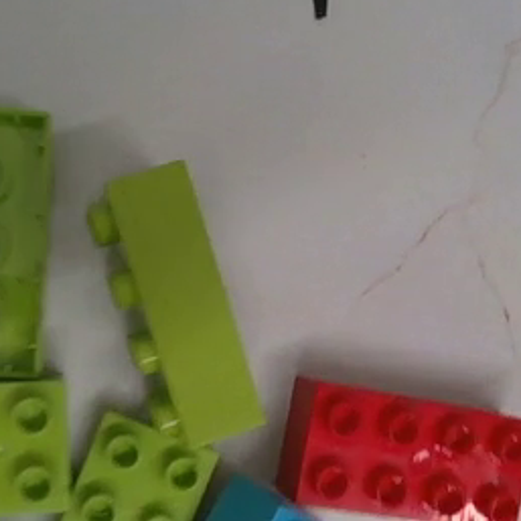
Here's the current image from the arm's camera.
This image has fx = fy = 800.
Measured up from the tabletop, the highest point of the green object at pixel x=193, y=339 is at 31mm.
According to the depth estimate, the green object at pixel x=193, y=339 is 181mm from the camera.
